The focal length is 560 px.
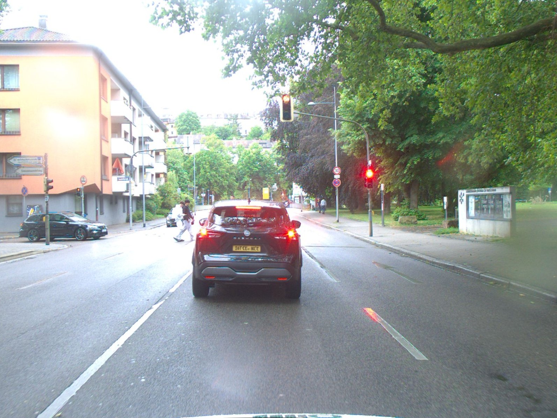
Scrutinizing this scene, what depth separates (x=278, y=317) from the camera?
8.04m

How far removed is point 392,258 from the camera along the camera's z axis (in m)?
17.4

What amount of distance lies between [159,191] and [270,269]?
61.5 meters

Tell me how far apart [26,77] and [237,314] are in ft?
112

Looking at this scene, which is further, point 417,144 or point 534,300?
point 417,144

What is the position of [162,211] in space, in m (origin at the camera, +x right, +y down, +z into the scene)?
(-13.84, 0.33, 66.91)

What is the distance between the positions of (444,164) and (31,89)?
91.1ft

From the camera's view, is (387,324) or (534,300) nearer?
(387,324)

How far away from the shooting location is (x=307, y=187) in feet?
213

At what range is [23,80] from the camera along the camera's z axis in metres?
36.8

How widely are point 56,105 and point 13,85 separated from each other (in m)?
3.38

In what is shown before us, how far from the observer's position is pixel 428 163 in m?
37.8

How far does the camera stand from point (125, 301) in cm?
909

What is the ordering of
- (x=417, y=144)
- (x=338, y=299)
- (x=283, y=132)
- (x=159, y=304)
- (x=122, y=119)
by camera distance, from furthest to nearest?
(x=283, y=132) → (x=122, y=119) → (x=417, y=144) → (x=338, y=299) → (x=159, y=304)

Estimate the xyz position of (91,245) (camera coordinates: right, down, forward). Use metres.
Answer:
(-8.24, 1.51, 24.62)

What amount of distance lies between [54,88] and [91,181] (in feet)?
20.7

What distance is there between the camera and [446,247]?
1874 cm

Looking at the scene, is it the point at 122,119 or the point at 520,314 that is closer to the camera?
the point at 520,314

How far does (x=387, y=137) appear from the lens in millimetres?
37059

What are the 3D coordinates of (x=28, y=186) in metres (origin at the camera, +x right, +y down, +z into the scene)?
(-16.57, -1.41, 36.97)

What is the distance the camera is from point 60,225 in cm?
2546

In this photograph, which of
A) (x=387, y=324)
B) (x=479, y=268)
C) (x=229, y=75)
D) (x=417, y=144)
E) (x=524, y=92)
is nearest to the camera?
(x=387, y=324)

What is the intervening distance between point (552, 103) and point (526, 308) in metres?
16.2
